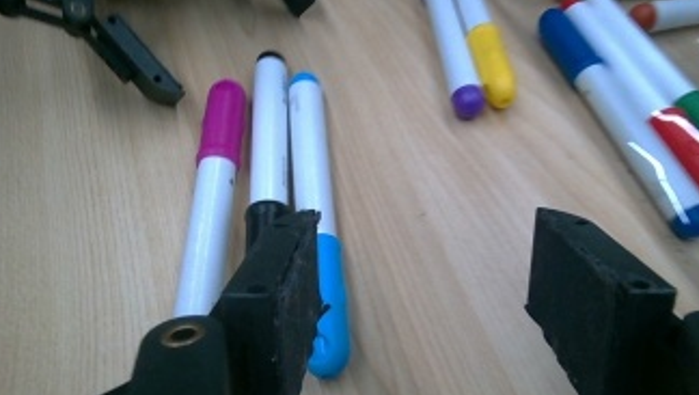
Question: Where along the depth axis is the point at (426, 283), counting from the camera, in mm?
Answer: Its depth is about 171 millimetres.

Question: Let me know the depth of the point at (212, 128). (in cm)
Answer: 19.6 centimetres from the camera.

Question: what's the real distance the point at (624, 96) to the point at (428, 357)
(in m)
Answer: Approximately 0.147 metres.

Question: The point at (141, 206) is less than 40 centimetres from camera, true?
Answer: Yes

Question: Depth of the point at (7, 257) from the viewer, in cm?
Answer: Depth: 18.5 centimetres.

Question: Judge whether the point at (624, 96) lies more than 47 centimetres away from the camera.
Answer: No

